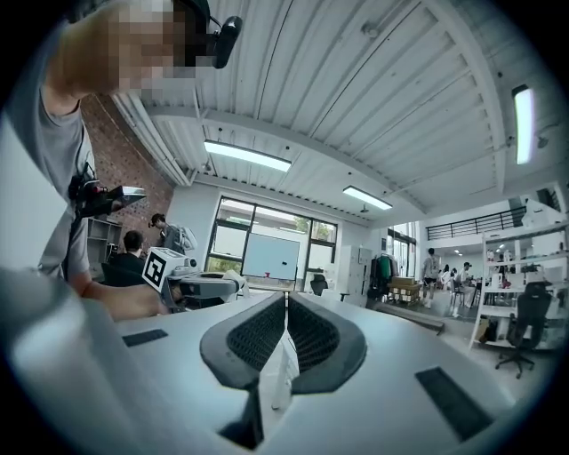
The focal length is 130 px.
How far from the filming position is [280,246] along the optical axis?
2964 mm

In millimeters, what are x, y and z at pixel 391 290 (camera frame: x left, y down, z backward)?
(-3260, 1947, -3252)

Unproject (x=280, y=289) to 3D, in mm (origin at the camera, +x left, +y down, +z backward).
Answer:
(123, 1676, -3398)

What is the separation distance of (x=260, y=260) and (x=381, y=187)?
2.940 m

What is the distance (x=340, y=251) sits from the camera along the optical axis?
3.723 metres

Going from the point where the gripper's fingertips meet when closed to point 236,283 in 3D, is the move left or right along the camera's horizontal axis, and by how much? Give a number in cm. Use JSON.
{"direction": "left", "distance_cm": 8.1}

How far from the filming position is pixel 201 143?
1891mm

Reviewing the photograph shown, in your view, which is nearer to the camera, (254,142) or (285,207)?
(254,142)

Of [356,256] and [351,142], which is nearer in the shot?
[351,142]

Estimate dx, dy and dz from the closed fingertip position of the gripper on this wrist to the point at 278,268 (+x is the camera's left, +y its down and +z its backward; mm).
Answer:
(133, 876, -2769)

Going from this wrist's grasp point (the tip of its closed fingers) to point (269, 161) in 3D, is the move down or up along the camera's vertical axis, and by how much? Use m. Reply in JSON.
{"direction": "up", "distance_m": 0.944}

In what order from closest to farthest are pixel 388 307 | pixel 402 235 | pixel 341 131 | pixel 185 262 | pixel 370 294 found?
pixel 185 262, pixel 341 131, pixel 388 307, pixel 370 294, pixel 402 235

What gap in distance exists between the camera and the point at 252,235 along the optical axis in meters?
2.797

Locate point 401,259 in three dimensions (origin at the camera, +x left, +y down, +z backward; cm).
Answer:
(-530.8, 152.2, -491.7)

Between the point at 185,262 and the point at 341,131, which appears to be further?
the point at 341,131

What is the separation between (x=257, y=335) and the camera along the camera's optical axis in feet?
0.222

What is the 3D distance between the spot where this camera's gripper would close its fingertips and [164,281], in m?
0.225

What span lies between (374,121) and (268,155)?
1.363 metres

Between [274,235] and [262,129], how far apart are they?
2.623m

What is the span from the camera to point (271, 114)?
4.411 ft

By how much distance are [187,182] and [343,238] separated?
14.489ft

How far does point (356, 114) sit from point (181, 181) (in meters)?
3.368

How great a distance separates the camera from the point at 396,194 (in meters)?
2.110

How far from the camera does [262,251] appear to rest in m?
2.818

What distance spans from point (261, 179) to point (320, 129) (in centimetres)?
177.0

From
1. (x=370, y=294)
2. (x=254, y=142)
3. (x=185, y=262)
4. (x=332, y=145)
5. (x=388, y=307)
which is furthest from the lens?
(x=370, y=294)

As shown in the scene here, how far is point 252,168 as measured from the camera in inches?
99.79
